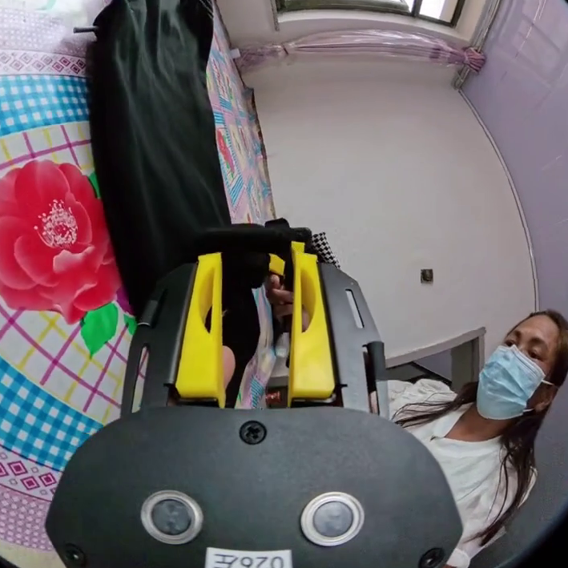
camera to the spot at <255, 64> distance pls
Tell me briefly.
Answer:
Estimated at 1.14 meters.
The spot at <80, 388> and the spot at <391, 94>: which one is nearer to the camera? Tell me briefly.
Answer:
It looks like the spot at <80, 388> is nearer.
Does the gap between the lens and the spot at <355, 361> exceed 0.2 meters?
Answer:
no
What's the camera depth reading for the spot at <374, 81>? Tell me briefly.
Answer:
I'd say 1.32 meters.
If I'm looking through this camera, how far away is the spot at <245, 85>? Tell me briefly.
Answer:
That's 1.37 meters.
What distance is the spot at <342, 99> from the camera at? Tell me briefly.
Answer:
Close to 1.36 meters.
